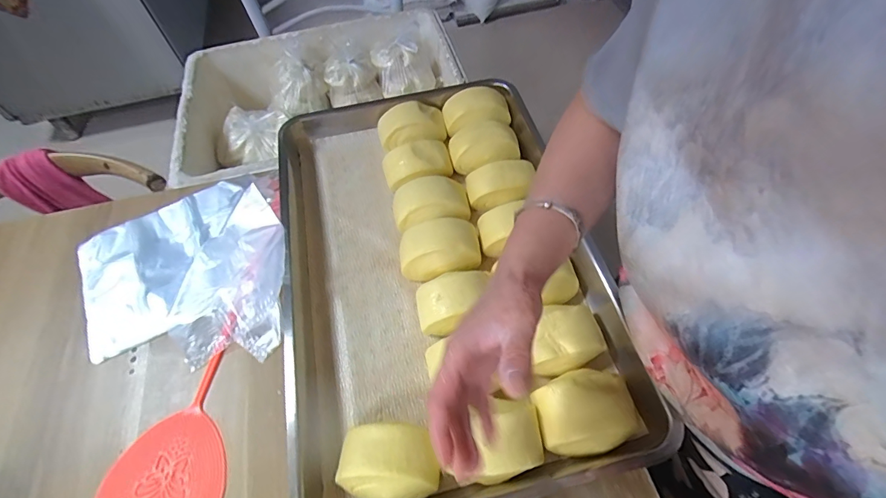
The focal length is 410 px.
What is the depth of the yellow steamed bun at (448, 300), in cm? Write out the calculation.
Endpoints: (477, 270), (426, 335)
True span ≈ 10.4 cm
Span in pixels = √((477 − 426)² + (335 − 270)²) = 83 px
Depth = focal length × true span ÷ span in pixels = 410 × 10.4 ÷ 83 = 51.4 cm
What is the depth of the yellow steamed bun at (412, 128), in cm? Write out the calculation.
Endpoints: (377, 130), (443, 118)
True span ≈ 10.9 cm
Span in pixels = √((443 − 377)² + (130 − 118)²) = 67 px
Depth = focal length × true span ÷ span in pixels = 410 × 10.9 ÷ 67 = 66.7 cm
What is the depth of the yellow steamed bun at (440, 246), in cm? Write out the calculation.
Endpoints: (399, 249), (481, 250)
True span ≈ 11.0 cm
Span in pixels = √((481 − 399)² + (250 − 249)²) = 82 px
Depth = focal length × true span ÷ span in pixels = 410 × 11.0 ÷ 82 = 55.0 cm
